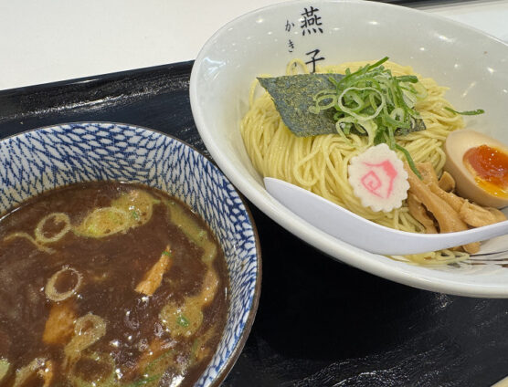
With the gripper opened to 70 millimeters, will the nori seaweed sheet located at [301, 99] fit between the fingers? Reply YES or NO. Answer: YES
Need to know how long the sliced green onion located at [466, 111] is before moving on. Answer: 26 millimeters
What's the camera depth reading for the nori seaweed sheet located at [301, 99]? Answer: 384 millimeters
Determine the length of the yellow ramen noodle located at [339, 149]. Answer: 132 millimeters
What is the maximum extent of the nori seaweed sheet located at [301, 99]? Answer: 108 millimeters
